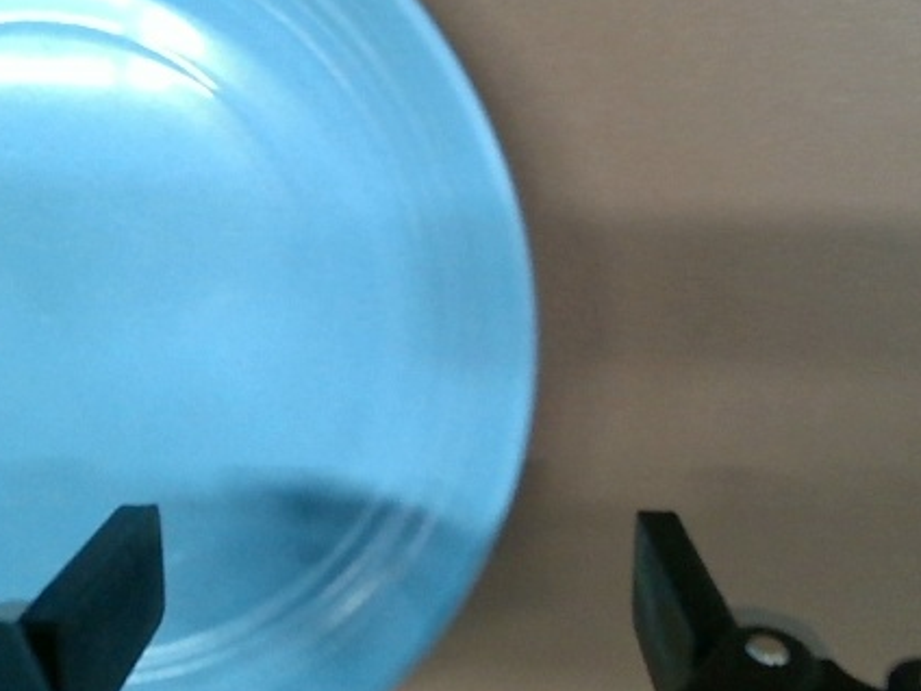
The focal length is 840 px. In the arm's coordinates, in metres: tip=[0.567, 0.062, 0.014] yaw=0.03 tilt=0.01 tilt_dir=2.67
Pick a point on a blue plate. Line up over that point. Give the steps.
Blue plate: pixel (140, 214)
Spot straight below the gripper: (406, 531)
Offset right in the image ≈ -0.053 m
Offset up in the image ≈ 0.063 m
Image right, in the arm's axes = (cos(yaw), sin(yaw)) = (cos(0.03), sin(0.03)) = (1.000, 0.030)
Image up, in the arm's axes = (-sin(yaw), cos(yaw)) = (-0.030, 1.000)
Move = offset right × image right + offset up × image up = -0.053 × (1.000, 0.030) + 0.063 × (-0.030, 1.000) = (-0.055, 0.061) m
New position = tip + move = (0.567, 0.062) + (-0.055, 0.061) = (0.512, 0.123) m
Length of the move = √((-0.055)² + 0.061²) = 0.082 m
Already lined up (within 0.02 m)? 0.082 ≥ 0.02, so no
